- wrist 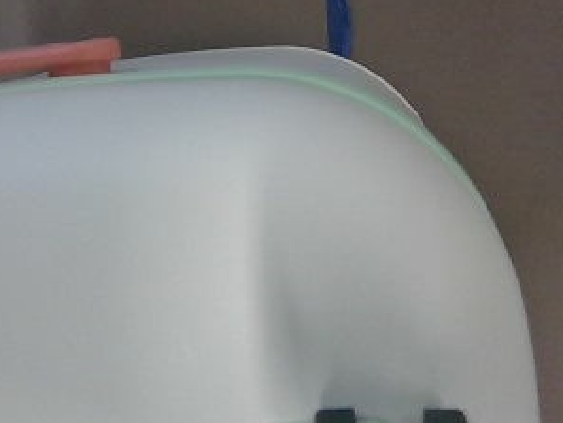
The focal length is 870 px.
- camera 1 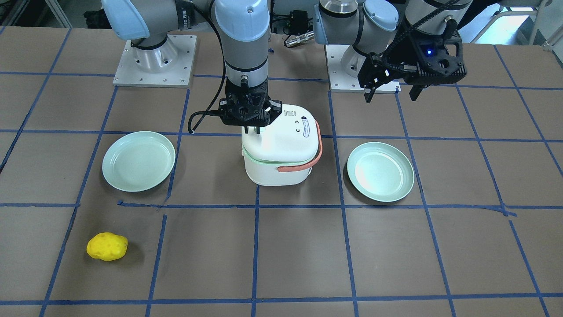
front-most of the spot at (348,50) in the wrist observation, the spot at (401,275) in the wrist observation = the spot at (401,275) in the wrist observation
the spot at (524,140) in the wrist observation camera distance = 33.9cm
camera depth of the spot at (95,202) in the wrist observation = 17.8cm
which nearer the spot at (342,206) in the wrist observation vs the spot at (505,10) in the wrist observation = the spot at (342,206) in the wrist observation
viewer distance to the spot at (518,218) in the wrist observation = 34.7cm
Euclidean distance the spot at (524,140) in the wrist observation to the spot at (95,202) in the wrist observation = 21.0cm
